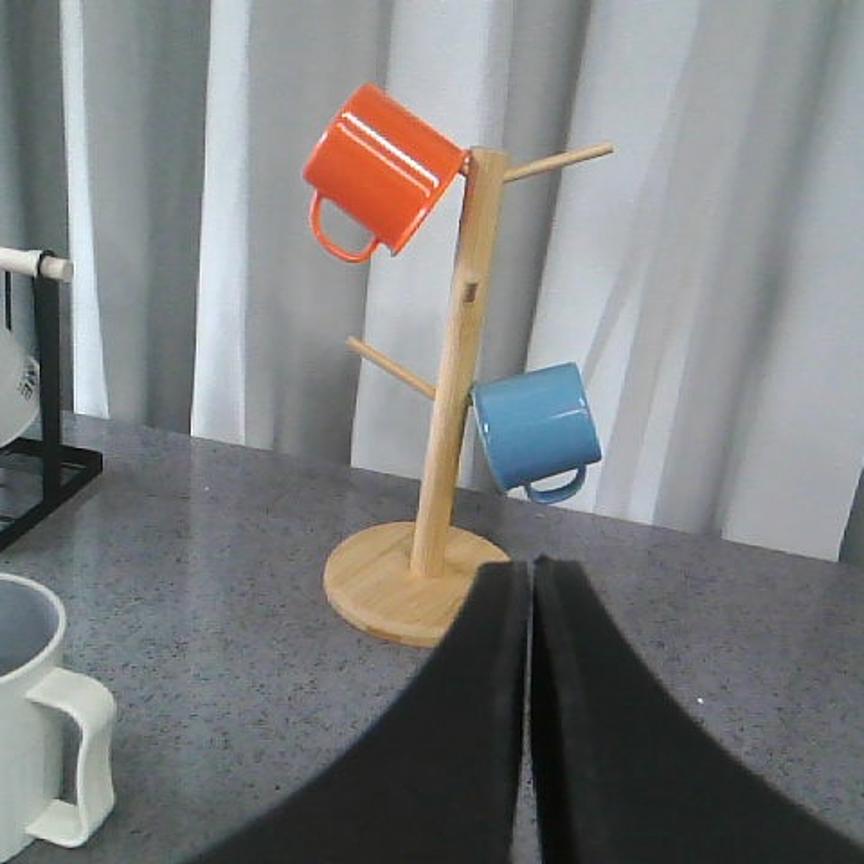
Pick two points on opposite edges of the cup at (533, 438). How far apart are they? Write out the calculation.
Physical size: about 6.8 cm
Opposite edges: (485, 451), (593, 424)
Size in the image = sqrt((593 - 485)^2 + (451 - 424)^2) = 111 px
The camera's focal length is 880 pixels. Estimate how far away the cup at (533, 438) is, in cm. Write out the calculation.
Distance from the camera = focal length * physical size / size in the image = 880 * 6.8 / 111 = 53.9 cm
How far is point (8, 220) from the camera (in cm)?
70.0
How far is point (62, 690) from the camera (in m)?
0.351
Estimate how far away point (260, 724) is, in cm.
46.3
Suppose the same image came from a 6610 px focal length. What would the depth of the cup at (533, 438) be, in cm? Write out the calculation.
Distance from the camera = focal length * physical size / size in the image = 6610 * 6.8 / 111 = 404.9 cm
